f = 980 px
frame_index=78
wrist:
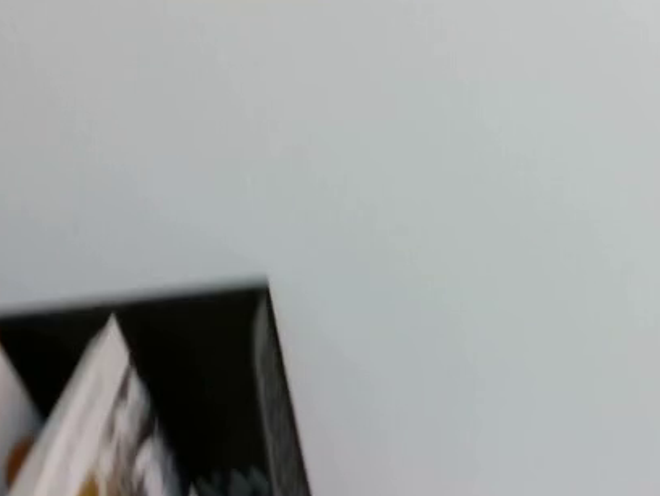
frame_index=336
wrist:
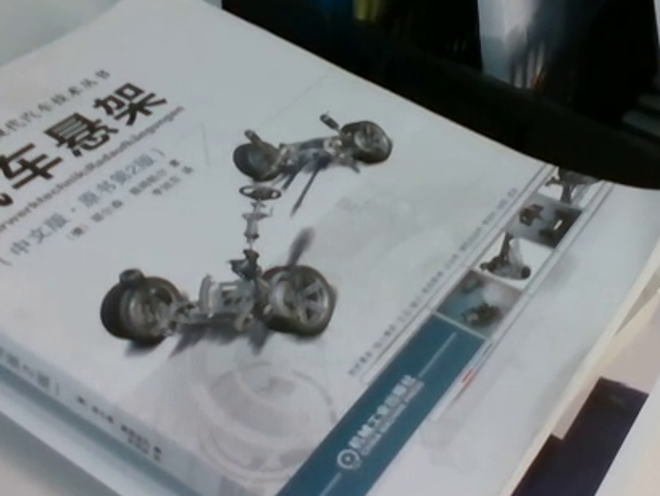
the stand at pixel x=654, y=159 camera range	40.3 cm.
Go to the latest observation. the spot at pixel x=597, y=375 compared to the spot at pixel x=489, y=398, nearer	The spot at pixel x=489, y=398.
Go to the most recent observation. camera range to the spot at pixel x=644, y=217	36.7 cm.
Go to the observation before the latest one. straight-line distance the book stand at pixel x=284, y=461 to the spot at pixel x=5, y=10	28.6 cm.
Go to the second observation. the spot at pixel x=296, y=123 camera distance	40.8 cm.
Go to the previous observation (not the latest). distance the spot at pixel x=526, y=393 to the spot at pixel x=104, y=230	26.5 cm.
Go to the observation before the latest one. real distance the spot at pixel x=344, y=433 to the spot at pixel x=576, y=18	27.9 cm.
